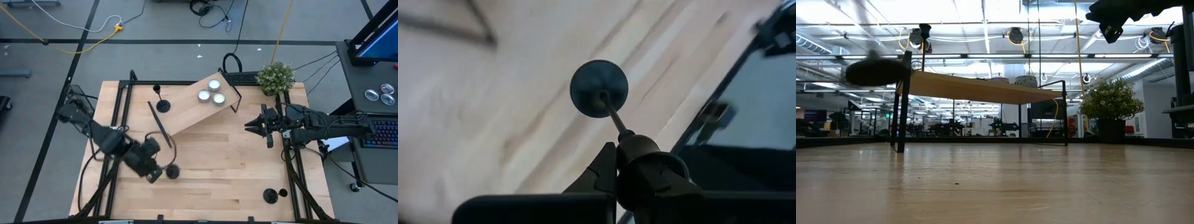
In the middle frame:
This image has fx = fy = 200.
sensor-to-pixel 636,112 distance (centimetres): 35.8
less depth (pixel 614,154 vs pixel 470,11): pixel 614,154
spatial distance pixel 502,154 to pixel 614,154 (centimetres): 25.7
3D distance between pixel 515,103 and pixel 443,23 (centimetres): 13.5
pixel 443,23 depth from viewpoint (centimetres): 25.8
